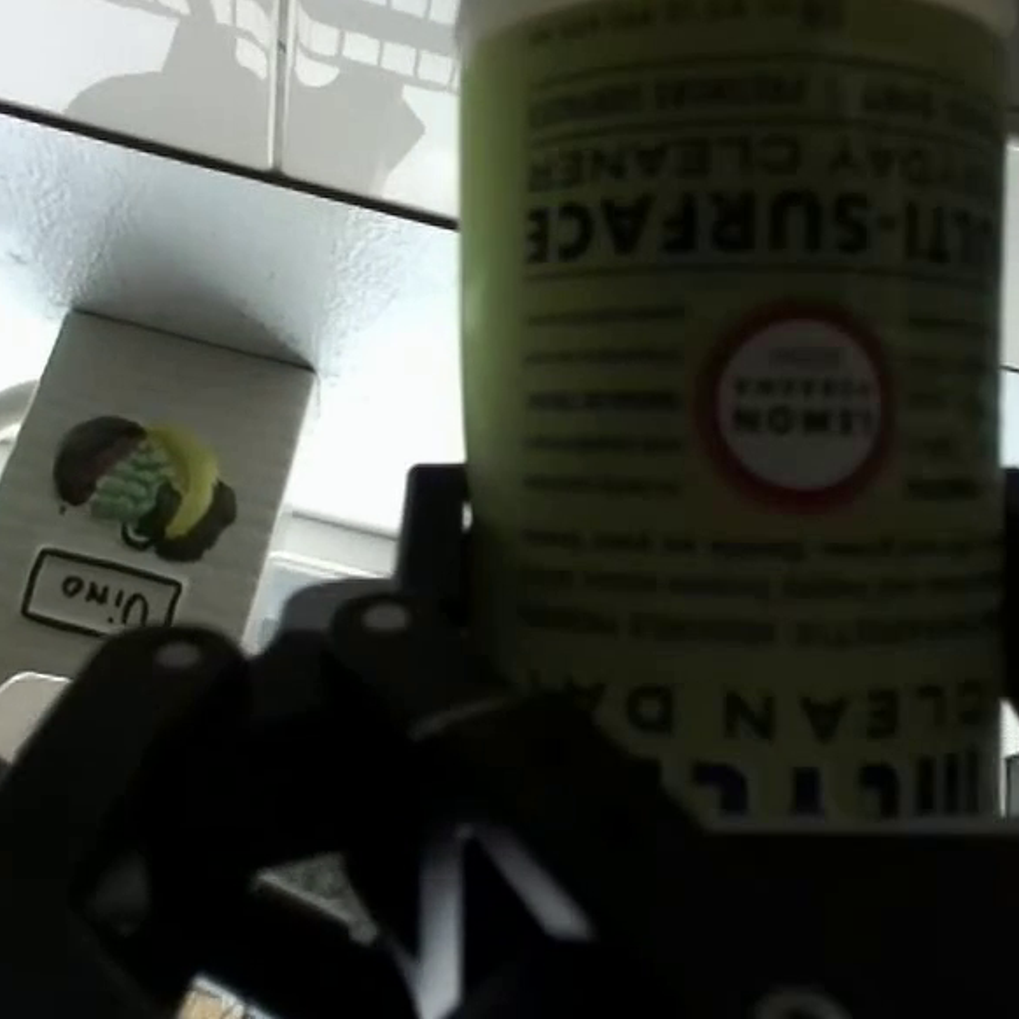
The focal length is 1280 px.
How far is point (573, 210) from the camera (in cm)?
13.6
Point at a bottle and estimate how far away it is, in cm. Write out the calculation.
Position in the image: (737, 195)
Edge pixels: (460, 347), (1003, 346)
Apparent span = √((1003 - 460)² + (347 - 346)²) = 543 px
Actual span ≈ 6.0 cm
Distance from the camera = focal length · actual span / apparent span = 1280 · 6.0 / 543 = 14.1 cm
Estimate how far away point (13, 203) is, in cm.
48.0
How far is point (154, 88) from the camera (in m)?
0.405
